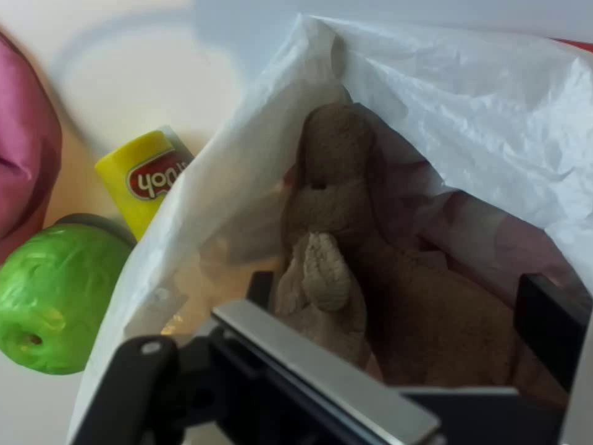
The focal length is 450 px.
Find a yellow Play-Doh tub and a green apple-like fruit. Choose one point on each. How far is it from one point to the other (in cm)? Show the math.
Yellow Play-Doh tub: pixel (139, 179), depth ≈ 21.3 cm
Green apple-like fruit: pixel (59, 296), depth ≈ 22.6 cm
Difference across the image ≈ 7.3 cm
Depth difference = 22.6 − 21.3 = 1.3 cm
Straight-line distance = √(difference across the image² + depth difference²) = √(7.3² + 1.3²) = 7.4 cm
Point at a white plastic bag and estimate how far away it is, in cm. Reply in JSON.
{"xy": [501, 112], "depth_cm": 16.5}
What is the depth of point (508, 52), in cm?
16.3
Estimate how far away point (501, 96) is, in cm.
16.5
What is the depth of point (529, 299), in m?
0.154
